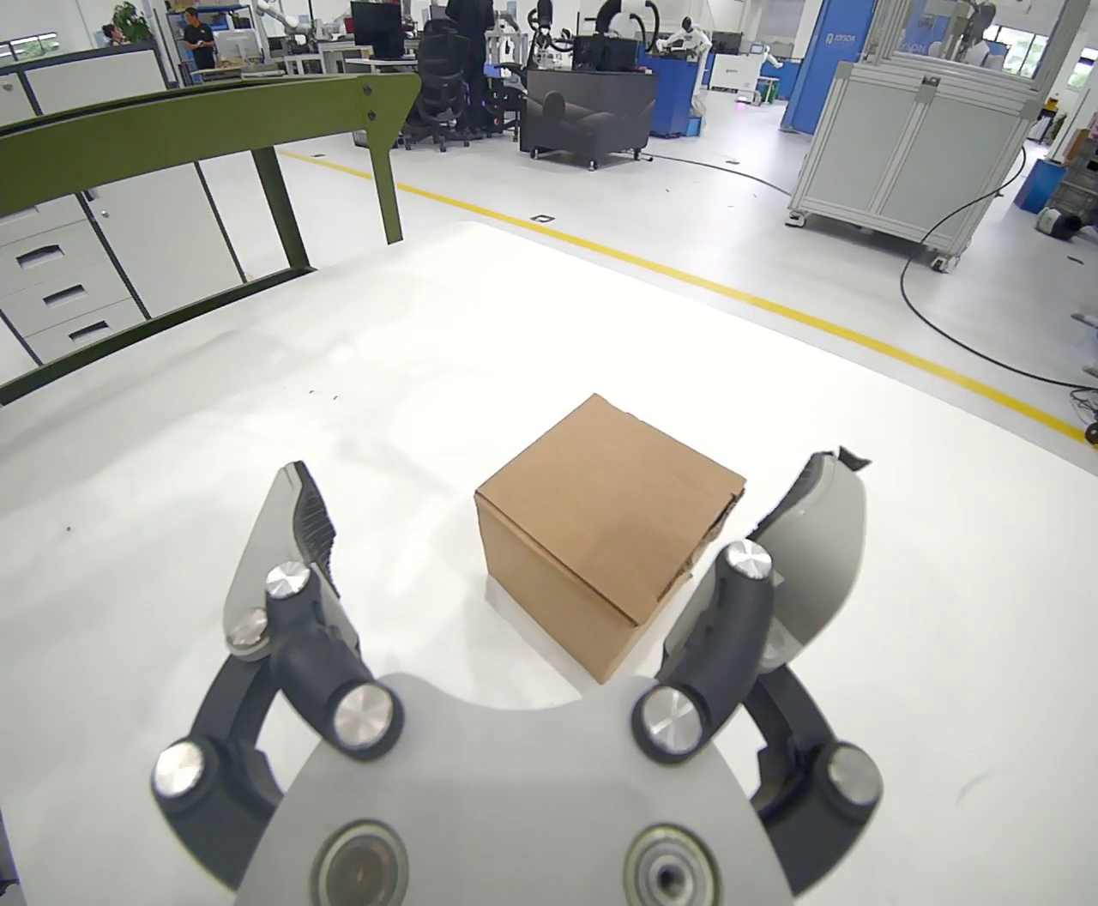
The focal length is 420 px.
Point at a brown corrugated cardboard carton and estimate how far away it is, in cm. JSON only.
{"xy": [604, 514], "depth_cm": 15.8}
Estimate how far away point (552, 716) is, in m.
0.060
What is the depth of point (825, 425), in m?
0.309
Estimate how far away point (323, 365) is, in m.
0.355
